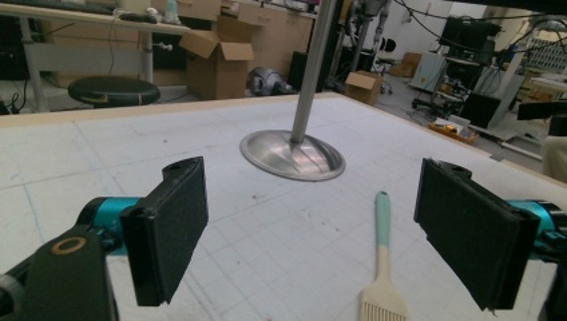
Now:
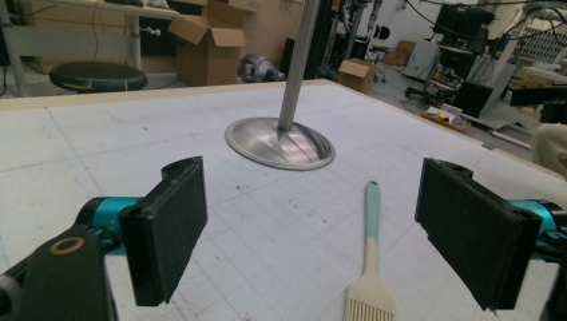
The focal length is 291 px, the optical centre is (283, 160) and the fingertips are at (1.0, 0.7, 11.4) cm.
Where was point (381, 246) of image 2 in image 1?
[393, 254]
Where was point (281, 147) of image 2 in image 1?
[294, 159]
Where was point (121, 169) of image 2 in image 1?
[145, 179]
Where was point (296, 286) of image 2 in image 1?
[312, 290]
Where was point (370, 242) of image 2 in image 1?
[382, 249]
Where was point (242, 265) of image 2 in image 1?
[262, 270]
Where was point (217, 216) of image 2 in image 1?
[236, 223]
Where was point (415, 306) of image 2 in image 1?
[426, 311]
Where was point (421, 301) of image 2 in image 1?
[432, 306]
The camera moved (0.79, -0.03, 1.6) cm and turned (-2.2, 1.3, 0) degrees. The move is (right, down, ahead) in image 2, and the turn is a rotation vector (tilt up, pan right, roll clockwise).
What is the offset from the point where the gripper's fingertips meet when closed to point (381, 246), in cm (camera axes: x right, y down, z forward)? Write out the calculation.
Match in image 1: (393, 254)
Lens distortion: small
Without the rotation = (393, 254) rotated by (2.2, -1.3, 0) degrees = (384, 241)
Shift in y = 241 - 246 = -5 px, too small to triangulate
Depth by eye: about 25.3 cm
Right of the camera = (x - centre x) * depth / focal length = (381 - 283) * 25.3 / 291 = 8.5 cm
Down from the camera = (y - centre y) * depth / focal length = (246 - 160) * 25.3 / 291 = 7.5 cm
Offset = (right, down, depth) - fingertips = (8.5, 7.5, 25.3) - (1.0, 0.7, 11.4) = (7.5, 6.8, 13.9) cm
Would the fingertips close on that exact spot? no
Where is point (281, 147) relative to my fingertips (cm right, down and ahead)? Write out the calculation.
Match in image 1: (294, 159)
Lens distortion: small
Without the rotation = (294, 159) rotated by (2.2, -1.3, 0) degrees = (287, 148)
Shift in x = 287 - 281 = 6 px, too small to triangulate
Depth by eye: about 36.3 cm
Right of the camera = (x - centre x) * depth / focal length = (281 - 283) * 36.3 / 291 = -0.2 cm
Down from the camera = (y - centre y) * depth / focal length = (147 - 160) * 36.3 / 291 = -1.6 cm
Offset = (right, down, depth) - fingertips = (-0.2, -1.6, 36.3) - (1.0, 0.7, 11.4) = (-1.2, -2.3, 24.9) cm
Would the fingertips close on that exact spot? no
